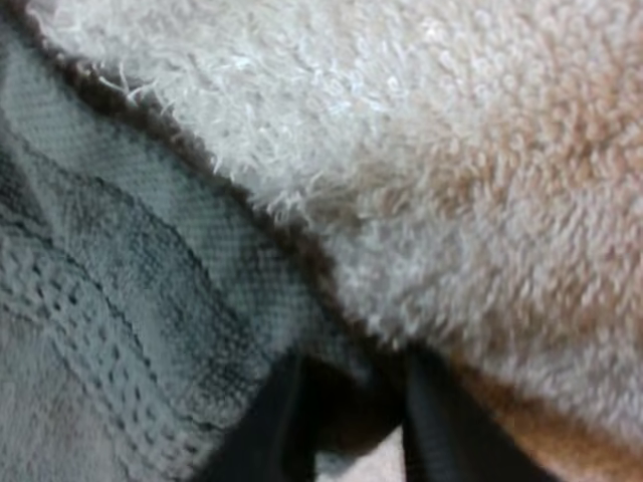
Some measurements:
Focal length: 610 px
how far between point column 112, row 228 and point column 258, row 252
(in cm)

Point column 112, row 228 and point column 258, row 252 are 3.8 cm apart.

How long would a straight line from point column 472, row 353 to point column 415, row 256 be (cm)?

The Euclidean distance from point column 472, row 353 to point column 415, row 256 measures 2.0 cm.

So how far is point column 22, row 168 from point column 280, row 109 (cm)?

The direct distance between point column 22, row 168 and point column 280, row 109 works out to 6.8 cm.

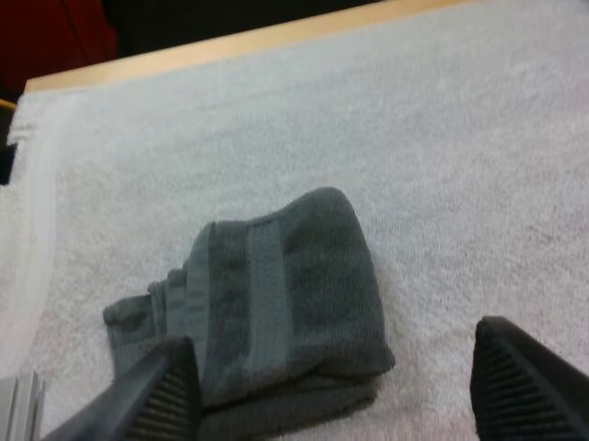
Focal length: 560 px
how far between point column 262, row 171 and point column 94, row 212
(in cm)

Point column 262, row 171 and point column 94, row 212 are 11.8 cm apart.

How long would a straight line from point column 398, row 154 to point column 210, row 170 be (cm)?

The Euclidean distance from point column 398, row 154 to point column 210, row 170 measures 13.3 cm.

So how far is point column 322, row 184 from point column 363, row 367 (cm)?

The direct distance between point column 322, row 184 and point column 363, row 367 works out to 14.5 cm.

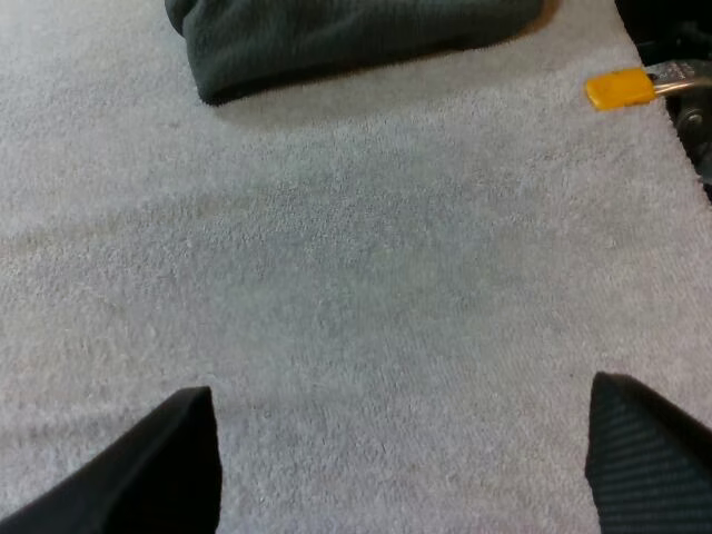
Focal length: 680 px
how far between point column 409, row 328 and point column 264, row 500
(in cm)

Point column 409, row 328 and point column 264, row 500 are 10.1 cm apart.

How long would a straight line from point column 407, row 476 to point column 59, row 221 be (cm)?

The Euclidean distance from point column 407, row 476 to point column 59, row 221 measures 27.2 cm.

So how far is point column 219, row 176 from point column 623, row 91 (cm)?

The direct distance between point column 219, row 176 and point column 623, row 91 works out to 24.1 cm.

